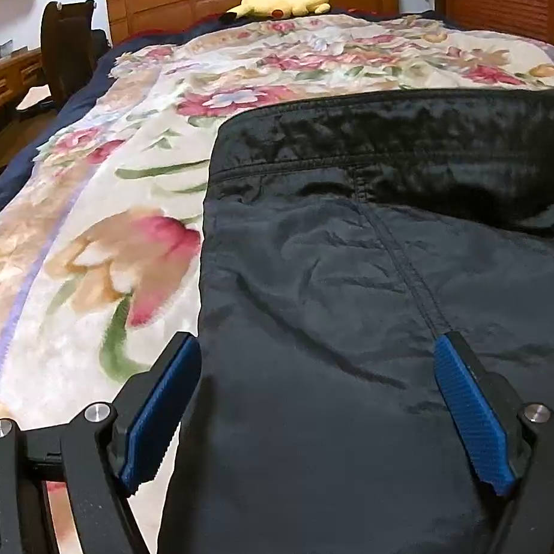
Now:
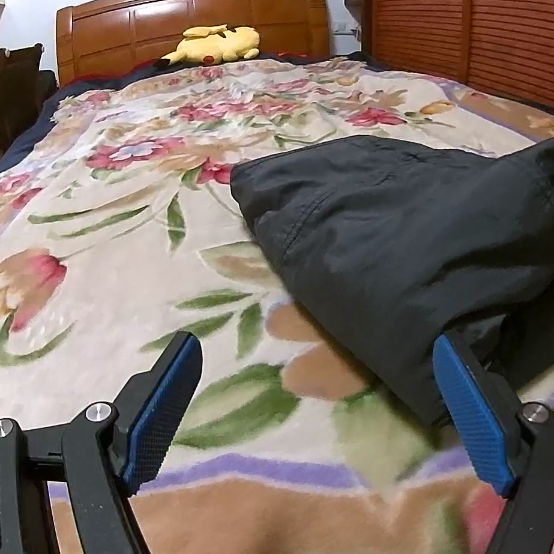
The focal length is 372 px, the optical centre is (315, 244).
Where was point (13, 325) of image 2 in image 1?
[132, 317]
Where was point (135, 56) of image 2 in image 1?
[195, 12]
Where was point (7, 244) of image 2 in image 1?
[93, 205]
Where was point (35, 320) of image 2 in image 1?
[168, 308]
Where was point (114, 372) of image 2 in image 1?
hidden
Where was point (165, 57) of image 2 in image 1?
[231, 11]
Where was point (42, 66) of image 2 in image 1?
[94, 25]
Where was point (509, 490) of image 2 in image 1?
on the gripper
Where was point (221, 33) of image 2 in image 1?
out of view
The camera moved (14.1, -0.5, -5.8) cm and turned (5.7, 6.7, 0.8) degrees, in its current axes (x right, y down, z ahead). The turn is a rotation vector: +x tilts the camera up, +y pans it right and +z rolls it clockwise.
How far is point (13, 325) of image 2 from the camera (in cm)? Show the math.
Match in image 1: (132, 317)
Lens distortion: too large to triangulate
Depth by eye ~ 25.8 cm
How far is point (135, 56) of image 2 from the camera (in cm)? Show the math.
Match in image 1: (195, 12)
Lens distortion: too large to triangulate
Depth by eye ~ 145.9 cm
